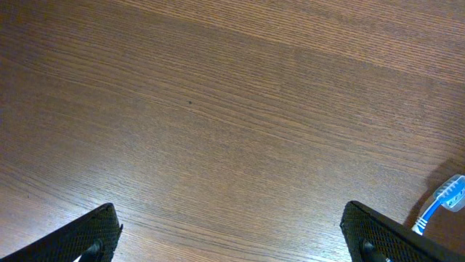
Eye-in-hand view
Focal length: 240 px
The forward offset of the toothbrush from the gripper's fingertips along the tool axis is 13 cm.
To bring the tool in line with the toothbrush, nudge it right.
